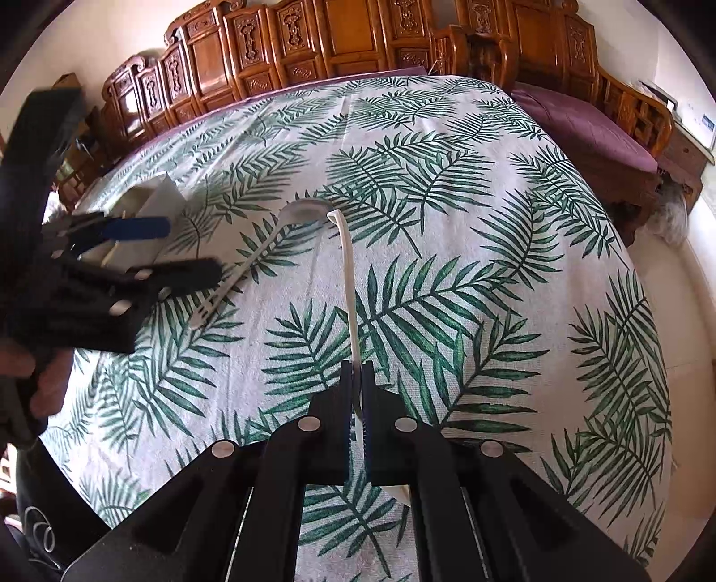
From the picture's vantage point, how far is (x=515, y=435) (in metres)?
0.122

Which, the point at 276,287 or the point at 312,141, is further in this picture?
the point at 312,141

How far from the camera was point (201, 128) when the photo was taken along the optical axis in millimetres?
496

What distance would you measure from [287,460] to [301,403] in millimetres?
90

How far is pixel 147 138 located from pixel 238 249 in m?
1.756

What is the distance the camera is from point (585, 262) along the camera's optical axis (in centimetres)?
16.7

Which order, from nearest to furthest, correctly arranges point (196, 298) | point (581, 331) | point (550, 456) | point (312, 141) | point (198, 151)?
point (550, 456) → point (581, 331) → point (196, 298) → point (312, 141) → point (198, 151)

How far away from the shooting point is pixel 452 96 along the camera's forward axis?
360mm

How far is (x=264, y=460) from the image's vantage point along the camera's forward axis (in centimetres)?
6.4

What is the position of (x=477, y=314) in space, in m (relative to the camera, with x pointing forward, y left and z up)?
(0.163, -0.076, -0.008)

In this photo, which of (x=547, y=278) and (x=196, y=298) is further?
(x=196, y=298)

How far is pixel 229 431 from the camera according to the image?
148 millimetres

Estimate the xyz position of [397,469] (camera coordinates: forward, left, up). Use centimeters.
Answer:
(6.7, -1.1, -4.7)

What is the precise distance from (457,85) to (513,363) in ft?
1.795

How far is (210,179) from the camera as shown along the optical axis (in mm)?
316

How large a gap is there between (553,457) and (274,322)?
0.656 ft

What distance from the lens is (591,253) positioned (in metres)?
0.171
